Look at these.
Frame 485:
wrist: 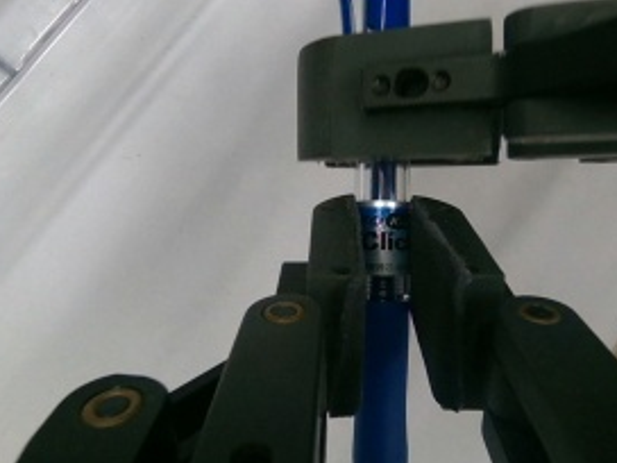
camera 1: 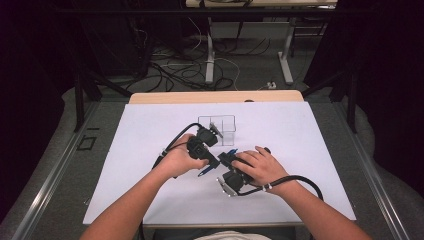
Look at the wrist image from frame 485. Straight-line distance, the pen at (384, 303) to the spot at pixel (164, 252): 4.7 inches.
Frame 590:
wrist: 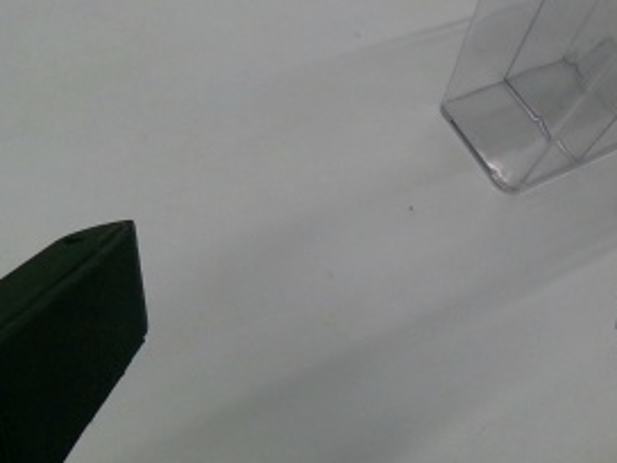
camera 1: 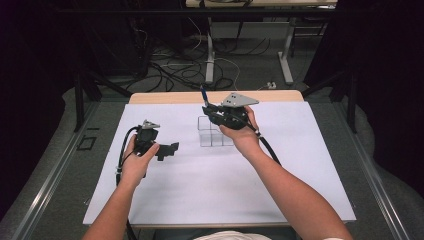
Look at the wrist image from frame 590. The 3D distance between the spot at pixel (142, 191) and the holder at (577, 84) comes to 6.8 inches.
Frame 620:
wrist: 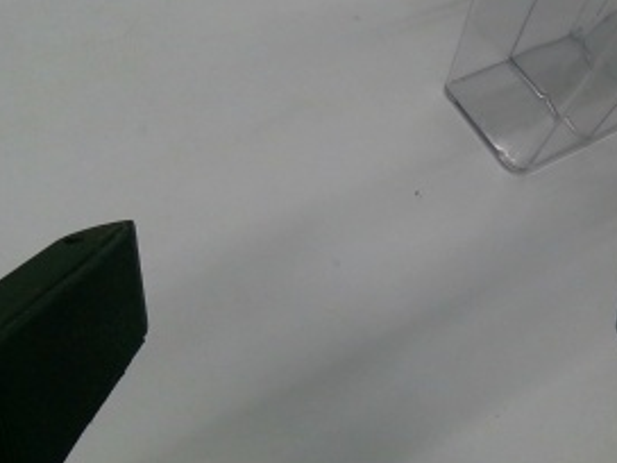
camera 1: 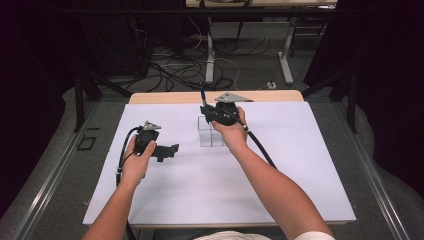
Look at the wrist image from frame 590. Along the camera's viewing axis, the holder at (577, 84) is 6.3 inches out.
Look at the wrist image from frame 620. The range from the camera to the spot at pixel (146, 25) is 9.9 inches.
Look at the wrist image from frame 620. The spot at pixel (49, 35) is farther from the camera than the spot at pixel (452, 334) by 2.8 inches.
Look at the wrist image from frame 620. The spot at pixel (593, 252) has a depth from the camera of 7.5 inches.
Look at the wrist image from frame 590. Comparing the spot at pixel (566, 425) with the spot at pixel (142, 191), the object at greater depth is the spot at pixel (142, 191).
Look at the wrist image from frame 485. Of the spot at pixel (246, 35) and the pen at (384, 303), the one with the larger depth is the spot at pixel (246, 35).
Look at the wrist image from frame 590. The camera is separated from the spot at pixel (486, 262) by 7.8 inches.
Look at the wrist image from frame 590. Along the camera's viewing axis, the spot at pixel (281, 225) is 8.0 inches out.
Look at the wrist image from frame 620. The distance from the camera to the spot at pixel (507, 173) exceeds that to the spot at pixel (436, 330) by 1.3 inches.
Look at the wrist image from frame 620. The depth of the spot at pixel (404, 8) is 10.2 inches.
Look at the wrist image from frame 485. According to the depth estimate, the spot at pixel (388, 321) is 3.9 inches from the camera.
